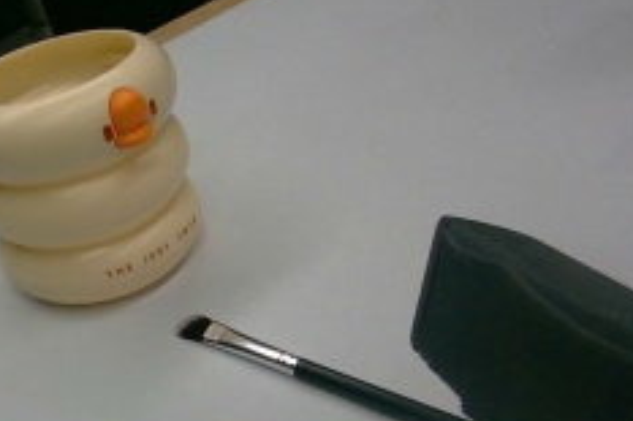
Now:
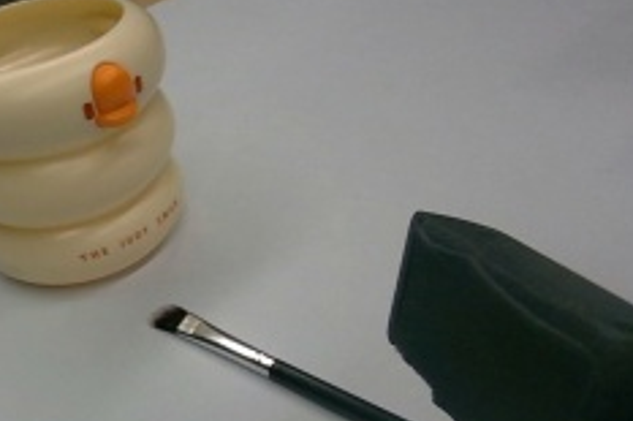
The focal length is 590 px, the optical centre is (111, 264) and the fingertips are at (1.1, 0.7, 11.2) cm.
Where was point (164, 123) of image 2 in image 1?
[179, 145]
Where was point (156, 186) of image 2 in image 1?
[174, 204]
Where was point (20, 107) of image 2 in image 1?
[44, 133]
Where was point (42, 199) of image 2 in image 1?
[67, 220]
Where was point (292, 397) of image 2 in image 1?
[320, 394]
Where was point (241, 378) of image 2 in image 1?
[268, 379]
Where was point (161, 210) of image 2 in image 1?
[181, 227]
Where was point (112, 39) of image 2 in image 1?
[127, 67]
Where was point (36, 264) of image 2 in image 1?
[64, 284]
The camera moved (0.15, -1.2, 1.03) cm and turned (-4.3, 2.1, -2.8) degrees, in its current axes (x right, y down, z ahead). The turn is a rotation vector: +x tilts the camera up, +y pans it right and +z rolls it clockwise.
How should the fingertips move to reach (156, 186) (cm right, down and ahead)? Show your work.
In image 1: (174, 204)
Lens distortion: small
With the camera's turn undone = (174, 204) rotated by (4.3, -2.1, 2.8) degrees = (157, 162)
Disparity in y = 162 - 186 = -24 px
Pixels from centre = 162 - 264 = -102 px
Depth = (focal length × move down - pixels from centre × move ahead) / disparity = (590 × (-1.2) - (-102) × 1.03) / (-24) = (-708 - (-105.06)) / (-24) = -602.94 / (-24) = 25.1 cm
Right of the camera = (x - centre x) × depth / focal length = (156 - 111) × 25.1 / 590 = 1.9 cm
Down from the camera = (y - centre y) × depth / focal length = (186 - 264) × 25.1 / 590 = -3.3 cm
From the fingertips = (right, down, depth) - fingertips = (1.9, -3.3, 25.1) - (1.1, 0.7, 11.2) = (0.8, -4.0, 13.9) cm
Between the fingers? no
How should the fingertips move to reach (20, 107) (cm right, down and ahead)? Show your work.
In image 1: (44, 133)
Lens distortion: small
With the camera's turn undone = (44, 133) rotated by (4.3, -2.1, 2.8) degrees = (28, 81)
Disparity in y = 81 - 107 = -26 px
Pixels from centre = 81 - 264 = -183 px
Depth = (focal length × move down - pixels from centre × move ahead) / disparity = (590 × (-1.2) - (-183) × 1.03) / (-26) = (-708 - (-188.49)) / (-26) = -519.51 / (-26) = 20.0 cm
Right of the camera = (x - centre x) × depth / focal length = (20 - 111) × 20.0 / 590 = -3.1 cm
Down from the camera = (y - centre y) × depth / focal length = (107 - 264) × 20.0 / 590 = -5.3 cm
From the fingertips = (right, down, depth) - fingertips = (-3.1, -5.3, 20.0) - (1.1, 0.7, 11.2) = (-4.2, -6.0, 8.8) cm
Between the fingers? no
